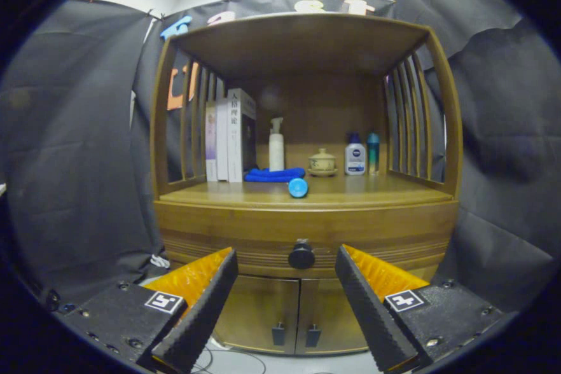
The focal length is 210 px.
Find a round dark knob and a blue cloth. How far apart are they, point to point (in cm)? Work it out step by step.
Round dark knob: at (300, 257), depth ≈ 26.5 cm
Blue cloth: at (258, 175), depth ≈ 51.6 cm
Offset across the image ≈ 15.7 cm
Depth offset = 51.6 − 26.5 = 25.1 cm
Distance = √(offset across the image² + depth offset²) = √(15.7² + 25.1²) = 29.6 cm
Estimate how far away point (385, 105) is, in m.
0.575
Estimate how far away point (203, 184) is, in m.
0.470
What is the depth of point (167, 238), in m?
0.321
